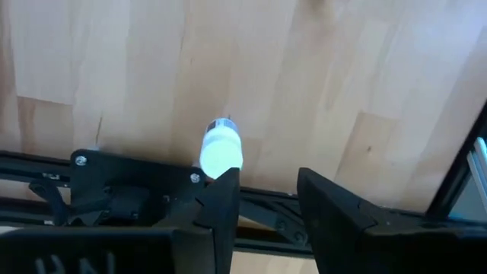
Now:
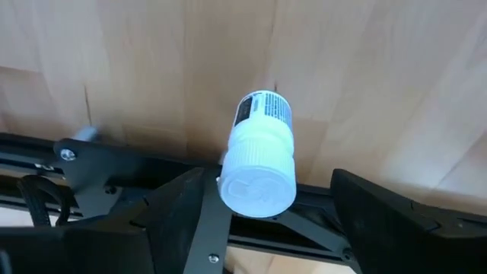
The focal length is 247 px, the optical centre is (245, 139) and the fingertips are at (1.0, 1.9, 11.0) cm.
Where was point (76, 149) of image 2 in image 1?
[88, 156]
